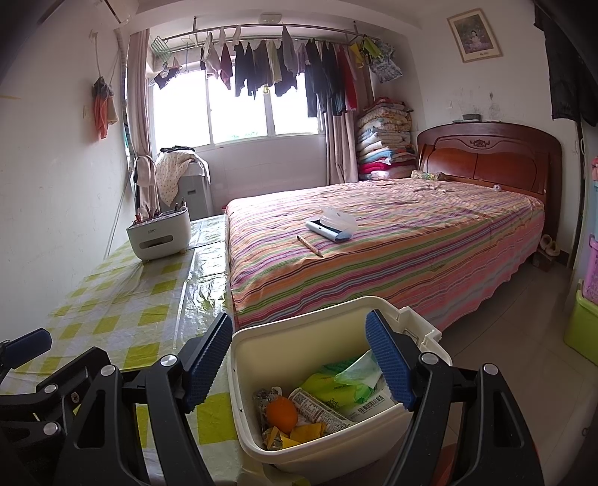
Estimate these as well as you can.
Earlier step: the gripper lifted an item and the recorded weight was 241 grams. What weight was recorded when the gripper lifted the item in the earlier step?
241 grams
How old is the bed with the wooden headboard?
The age of the bed cannot be determined from the photo.
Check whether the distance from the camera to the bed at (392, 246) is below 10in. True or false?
false
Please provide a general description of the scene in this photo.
The photo shows a bedroom with a wooden-headboard bed covered in a striped, multicoloured sheet, and clothes hanging in front of a bright window. In the foreground, a gripper is positioned over a pale bin containing assorted items, next to a surface with a yellow-green and white checked cover. A tall stack of folded bedding stands in the far corner.
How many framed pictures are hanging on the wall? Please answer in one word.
One
